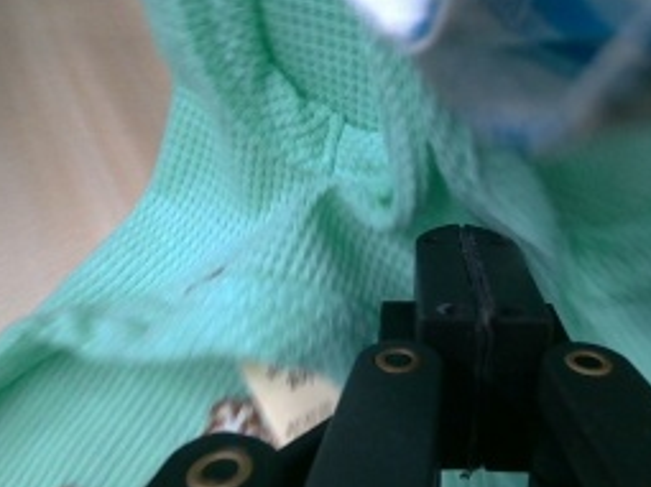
<question>Distance from camera to pixel (591,233): does it exceed 4 centimeters? Answer yes or no.</question>
<answer>Yes.</answer>
<question>How far is pixel (195,302) to pixel (187,238) in cm?</question>
<answer>About 2.1 centimeters.</answer>
<question>In the actual world, pixel (192,401) is how far from pixel (190,24) in cm?</question>
<answer>About 7.1 centimeters.</answer>
<question>How far does the camera sit from pixel (195,302) in cm?</question>
<answer>About 10.4 centimeters.</answer>
<question>How far back from the lens is pixel (192,401) in cm?</question>
<answer>About 10.1 centimeters.</answer>
<question>What's nearer the camera in this picture, pixel (588,391) or pixel (187,238)?</question>
<answer>Pixel (588,391).</answer>
<question>What's the distance from my viewpoint to pixel (190,24) in cm?</question>
<answer>About 11.2 centimeters.</answer>
